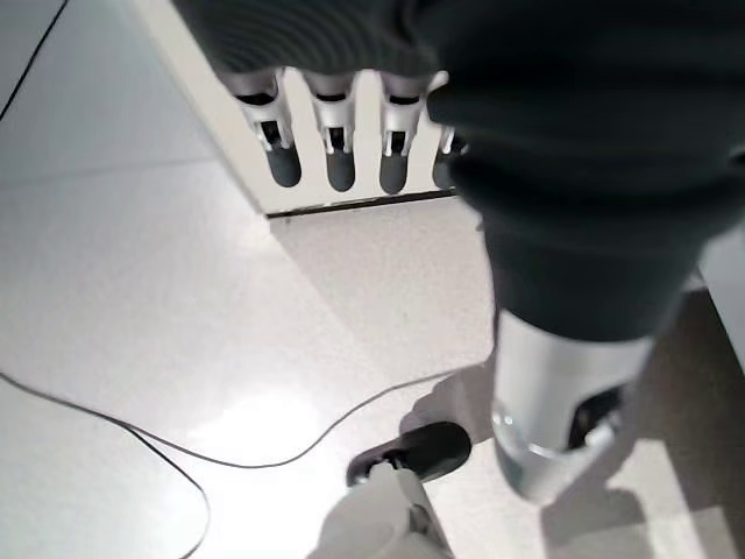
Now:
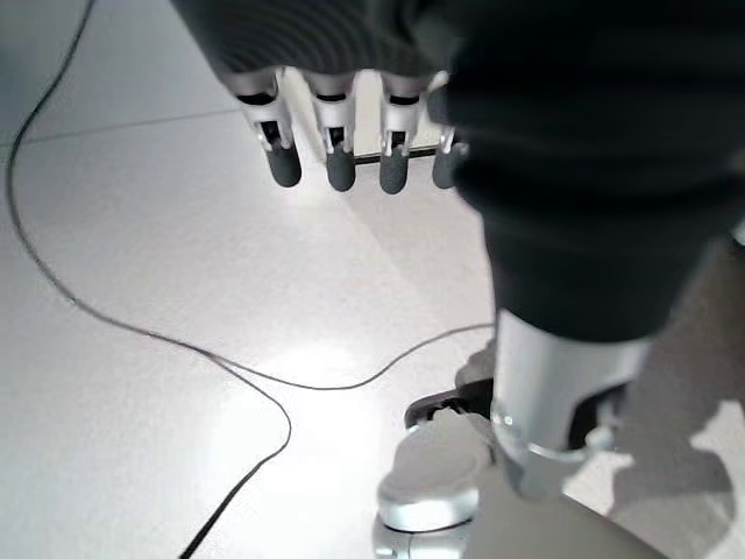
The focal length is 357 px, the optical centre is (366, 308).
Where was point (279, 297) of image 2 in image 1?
[215, 353]
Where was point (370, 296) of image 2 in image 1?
[310, 347]
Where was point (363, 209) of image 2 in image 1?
[303, 258]
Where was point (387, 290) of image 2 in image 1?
[326, 340]
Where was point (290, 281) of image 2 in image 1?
[226, 335]
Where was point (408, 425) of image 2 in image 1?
[350, 483]
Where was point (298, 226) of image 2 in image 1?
[235, 279]
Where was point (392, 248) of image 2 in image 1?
[331, 298]
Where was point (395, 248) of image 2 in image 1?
[333, 298]
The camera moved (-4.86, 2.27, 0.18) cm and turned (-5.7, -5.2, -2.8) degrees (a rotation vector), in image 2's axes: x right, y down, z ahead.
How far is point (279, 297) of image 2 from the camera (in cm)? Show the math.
Match in image 1: (215, 353)
Lens distortion: small
Corrected for the turn = (215, 353) rotated by (5.7, 5.2, 2.8) degrees = (252, 310)
Shift in x = 252 − 279 = -27 px
Pixels from centre = 252 − 366 = -114 px
Depth = (focal length × move right − pixels from centre × move ahead) ÷ shift = (357 × (-4.86) − (-114) × 0.18) ÷ (-27) = (-1735.02 − (-20.52)) ÷ (-27) = -1714.5 ÷ (-27) = 63.5 cm
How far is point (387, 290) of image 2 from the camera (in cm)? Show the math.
Match in image 1: (326, 340)
Lens distortion: small
Corrected for the turn = (326, 340) rotated by (5.7, 5.2, 2.8) degrees = (358, 303)
Shift in x = 358 − 387 = -29 px
Pixels from centre = 358 − 366 = -8 px
Depth = (focal length × move right − pixels from centre × move ahead) ÷ shift = (357 × (-4.86) − (-8) × 0.18) ÷ (-29) = (-1735.02 − (-1.44)) ÷ (-29) = -1733.58 ÷ (-29) = 59.8 cm
